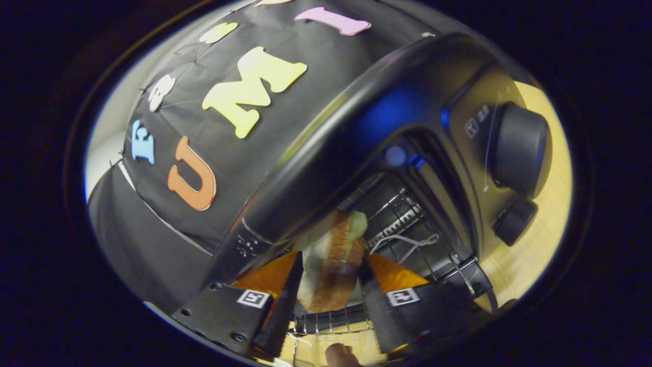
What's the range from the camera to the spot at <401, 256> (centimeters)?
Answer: 17.4cm
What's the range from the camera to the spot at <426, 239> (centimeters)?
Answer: 16.2cm
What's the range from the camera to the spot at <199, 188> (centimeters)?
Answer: 54.6cm
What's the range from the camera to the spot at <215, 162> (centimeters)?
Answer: 50.8cm
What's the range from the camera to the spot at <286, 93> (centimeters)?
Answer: 42.2cm
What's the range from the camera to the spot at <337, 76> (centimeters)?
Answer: 39.0cm
